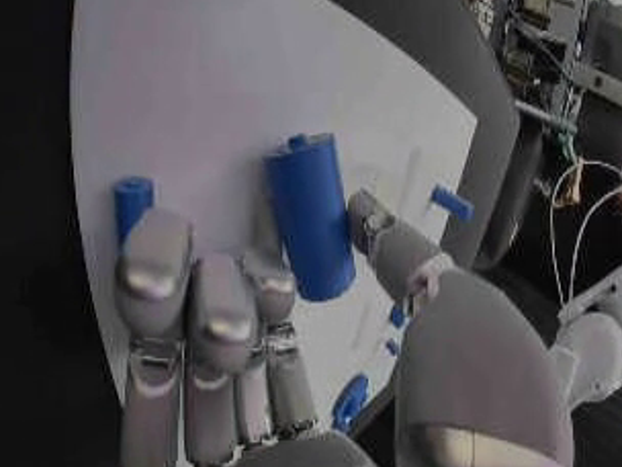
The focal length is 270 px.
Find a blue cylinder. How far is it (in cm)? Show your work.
Pixel: (309, 214)
Opposite edges: (277, 224), (345, 213)
Size in pixels = √((345 - 277)² + (224 - 213)²) = 69 px
Real size ≈ 3.2 cm
Distance = focal length × real size / size in pixels = 270 × 3.2 / 69 = 12.5 cm
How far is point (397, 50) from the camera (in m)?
0.148
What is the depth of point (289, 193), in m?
0.116
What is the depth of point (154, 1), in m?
0.063
